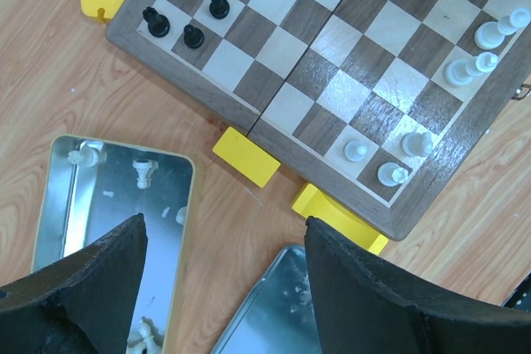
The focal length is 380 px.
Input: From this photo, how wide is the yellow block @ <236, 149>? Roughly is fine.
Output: 2 cm.
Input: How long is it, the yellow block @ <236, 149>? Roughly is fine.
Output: 5 cm.
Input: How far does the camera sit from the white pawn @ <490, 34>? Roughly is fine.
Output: 27 cm.
